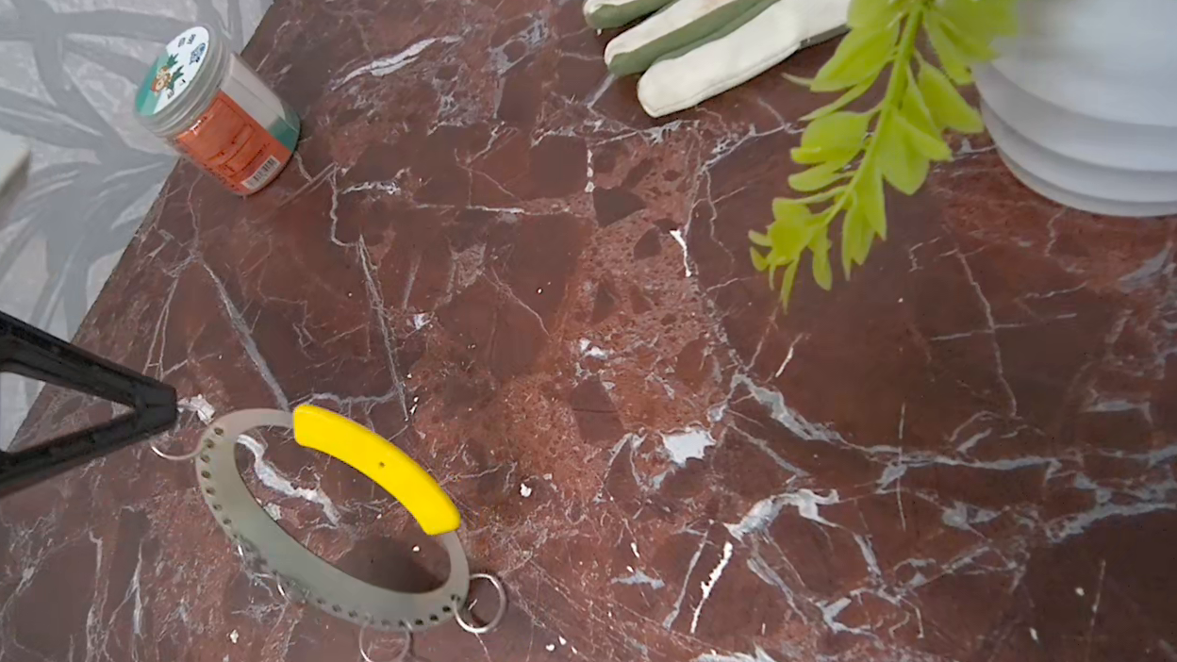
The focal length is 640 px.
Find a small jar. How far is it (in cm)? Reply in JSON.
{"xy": [208, 107], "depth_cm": 45.3}
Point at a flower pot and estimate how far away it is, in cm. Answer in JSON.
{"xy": [1158, 91], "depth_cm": 16.6}
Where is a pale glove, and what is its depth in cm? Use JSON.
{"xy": [737, 9], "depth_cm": 32.9}
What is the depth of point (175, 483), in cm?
42.9
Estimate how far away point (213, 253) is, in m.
0.513
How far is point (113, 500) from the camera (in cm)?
45.6
